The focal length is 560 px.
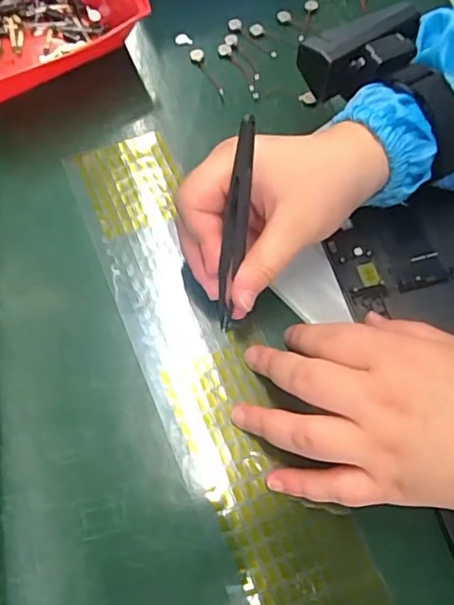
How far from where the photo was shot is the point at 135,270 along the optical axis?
33.1 centimetres

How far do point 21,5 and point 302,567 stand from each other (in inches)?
16.42

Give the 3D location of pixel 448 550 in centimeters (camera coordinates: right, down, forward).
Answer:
(10.6, 11.9, 26.5)

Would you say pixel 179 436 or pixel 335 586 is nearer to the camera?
pixel 335 586

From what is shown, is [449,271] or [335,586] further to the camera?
[449,271]

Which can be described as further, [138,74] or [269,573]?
[138,74]

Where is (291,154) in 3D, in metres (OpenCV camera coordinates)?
(0.032, -0.074, 0.283)

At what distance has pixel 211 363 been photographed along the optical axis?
1.006 ft

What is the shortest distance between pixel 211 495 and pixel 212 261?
0.119 m

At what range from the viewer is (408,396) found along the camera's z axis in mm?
243

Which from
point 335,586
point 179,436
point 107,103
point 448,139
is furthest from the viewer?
point 107,103

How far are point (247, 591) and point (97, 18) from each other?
398 millimetres

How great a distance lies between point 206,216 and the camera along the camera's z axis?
28.3 centimetres

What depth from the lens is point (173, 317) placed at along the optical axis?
0.319 m

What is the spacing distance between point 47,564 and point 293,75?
0.343 m

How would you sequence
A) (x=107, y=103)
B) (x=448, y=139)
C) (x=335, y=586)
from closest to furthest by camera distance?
(x=335, y=586) < (x=448, y=139) < (x=107, y=103)

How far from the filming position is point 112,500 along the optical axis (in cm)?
27.4

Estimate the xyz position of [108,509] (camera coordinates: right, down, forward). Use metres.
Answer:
(-0.058, 0.102, 0.272)

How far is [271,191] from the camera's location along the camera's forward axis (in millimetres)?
280

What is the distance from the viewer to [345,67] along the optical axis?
1.063 feet

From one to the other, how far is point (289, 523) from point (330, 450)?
0.154ft

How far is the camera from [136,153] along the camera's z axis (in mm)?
369

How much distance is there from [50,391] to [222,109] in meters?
0.223
